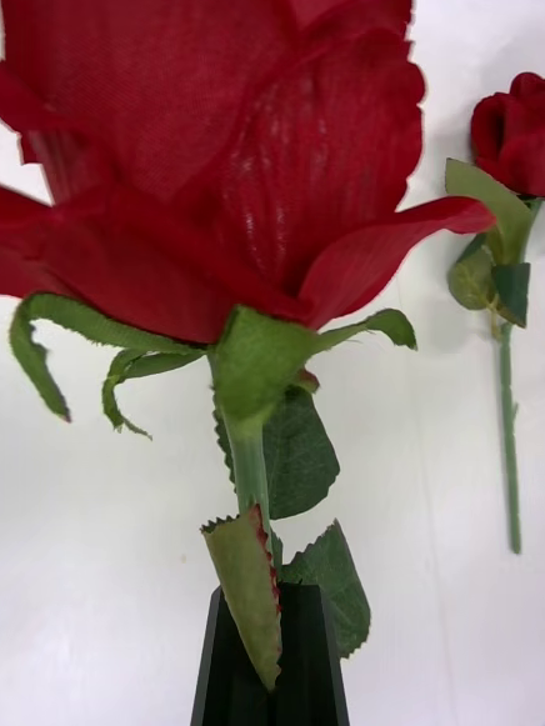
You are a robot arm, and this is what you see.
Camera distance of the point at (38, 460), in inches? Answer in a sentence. In this image, the depth of the point at (38, 460) is roughly 9.1 inches.
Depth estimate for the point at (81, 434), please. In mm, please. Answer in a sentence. From the viewpoint of this photo, the point at (81, 434) is 237 millimeters away.
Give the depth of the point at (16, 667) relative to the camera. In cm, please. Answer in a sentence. The z-distance from the camera to the point at (16, 667) is 24.7 centimeters.
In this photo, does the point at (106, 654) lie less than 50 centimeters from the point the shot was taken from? Yes.
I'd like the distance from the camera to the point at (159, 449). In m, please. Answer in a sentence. The range from the camera to the point at (159, 449) is 0.252 meters.
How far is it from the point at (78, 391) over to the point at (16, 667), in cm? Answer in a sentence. The point at (78, 391) and the point at (16, 667) are 14.6 centimeters apart.
